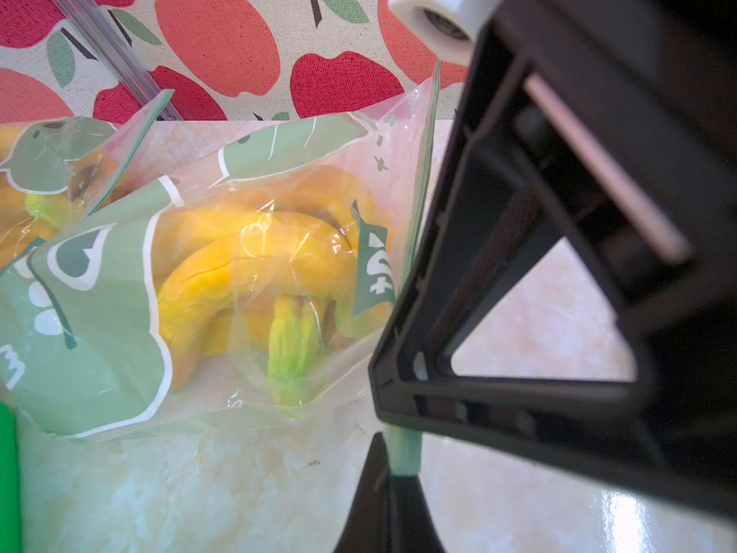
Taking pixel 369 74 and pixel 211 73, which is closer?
pixel 369 74

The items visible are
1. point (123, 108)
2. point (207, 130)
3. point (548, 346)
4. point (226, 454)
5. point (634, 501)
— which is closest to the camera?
point (634, 501)

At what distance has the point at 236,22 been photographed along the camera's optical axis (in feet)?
1.347

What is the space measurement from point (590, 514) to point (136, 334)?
25.9 cm

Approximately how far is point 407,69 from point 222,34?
26.0 cm

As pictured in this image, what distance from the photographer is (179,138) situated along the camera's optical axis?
1.520ft

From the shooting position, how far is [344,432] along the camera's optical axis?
211 millimetres

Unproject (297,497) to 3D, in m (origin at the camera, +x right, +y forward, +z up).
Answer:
(-0.044, 0.200, -0.130)

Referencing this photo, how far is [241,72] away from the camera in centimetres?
46.8

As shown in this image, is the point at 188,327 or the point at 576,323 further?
the point at 576,323

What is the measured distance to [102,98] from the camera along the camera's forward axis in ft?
1.681

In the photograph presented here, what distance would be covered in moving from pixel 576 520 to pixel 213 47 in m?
0.615

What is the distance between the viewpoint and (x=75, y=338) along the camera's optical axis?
0.180 meters

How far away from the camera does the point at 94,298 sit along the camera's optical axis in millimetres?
175

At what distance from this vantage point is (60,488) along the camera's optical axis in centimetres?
24.5

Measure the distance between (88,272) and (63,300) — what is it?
2.0cm

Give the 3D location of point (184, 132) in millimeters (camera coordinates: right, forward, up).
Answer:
(-265, 468, 196)

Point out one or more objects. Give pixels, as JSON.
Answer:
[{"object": "green zip strip", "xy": [424, 157]}]
